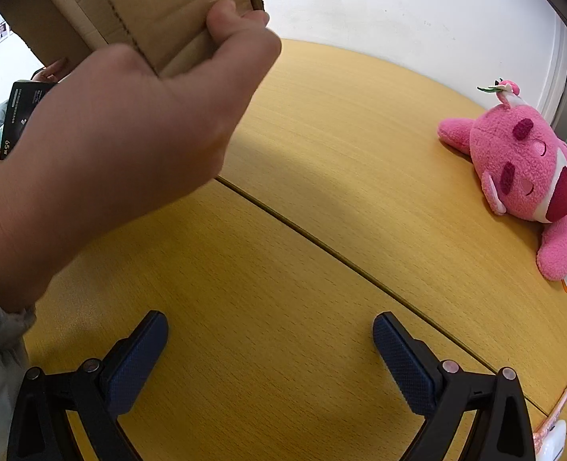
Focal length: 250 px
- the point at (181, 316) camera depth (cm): 10.9
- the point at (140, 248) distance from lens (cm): 13.3
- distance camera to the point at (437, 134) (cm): 26.2
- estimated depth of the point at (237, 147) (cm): 20.1
